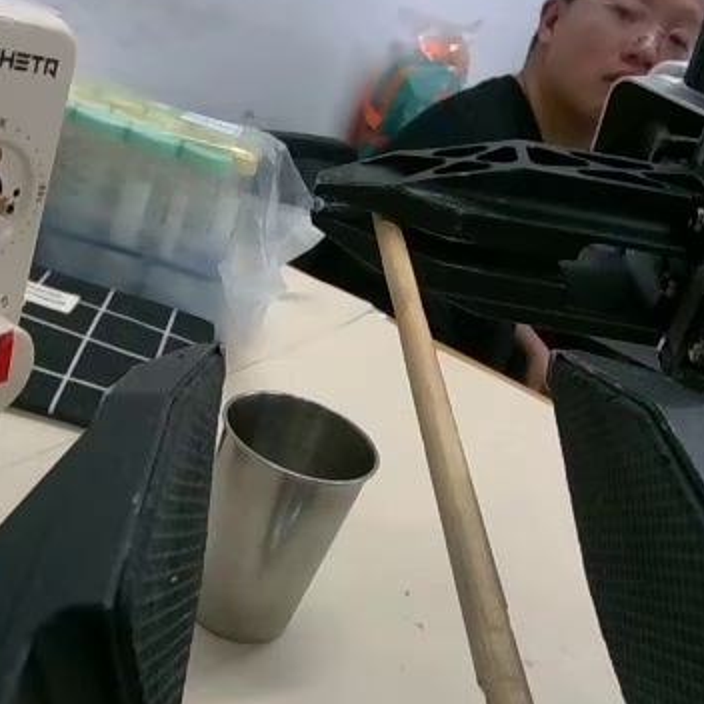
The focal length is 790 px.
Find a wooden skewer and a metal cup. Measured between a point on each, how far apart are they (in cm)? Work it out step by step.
Wooden skewer: pixel (445, 467), depth ≈ 9.9 cm
Metal cup: pixel (275, 513), depth ≈ 28.5 cm
Difference across the image ≈ 6.0 cm
Depth difference = 28.5 - 9.9 = 18.6 cm
Total distance = √(difference across the image² + depth difference²) = √(6.0² + 18.6²) = 19.5 cm
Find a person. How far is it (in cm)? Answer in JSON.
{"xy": [635, 25], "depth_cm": 86.9}
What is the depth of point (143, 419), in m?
0.076
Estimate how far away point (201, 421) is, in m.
0.088
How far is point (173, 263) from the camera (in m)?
0.544
